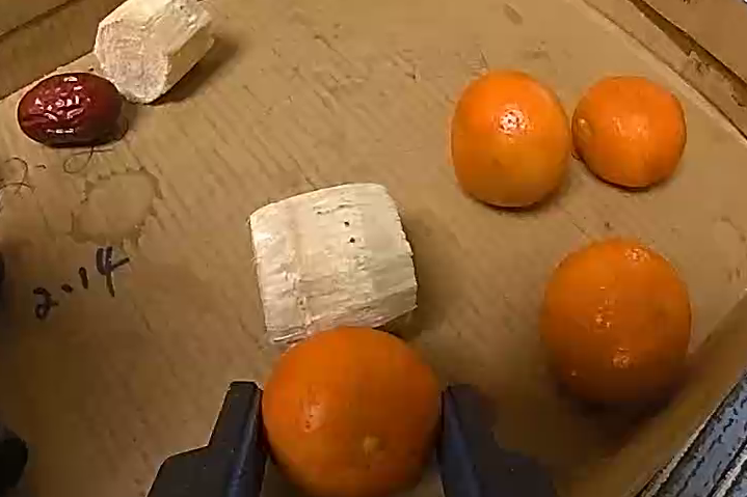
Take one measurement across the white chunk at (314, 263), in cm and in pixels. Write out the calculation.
Physical size ≈ 3.1 cm
Edges: (256, 274), (412, 247)
Size in the image = √((412 − 256)² + (274 − 247)²) = 158 px
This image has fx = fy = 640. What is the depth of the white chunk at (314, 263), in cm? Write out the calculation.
Distance from the camera = focal length × physical size / size in the image = 640 × 3.1 / 158 = 12.6 cm
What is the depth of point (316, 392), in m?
0.107
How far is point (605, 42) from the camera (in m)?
0.206
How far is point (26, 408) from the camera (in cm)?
13.5
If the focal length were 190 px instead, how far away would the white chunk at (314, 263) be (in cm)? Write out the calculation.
Distance from the camera = focal length × physical size / size in the image = 190 × 3.1 / 158 = 3.7 cm
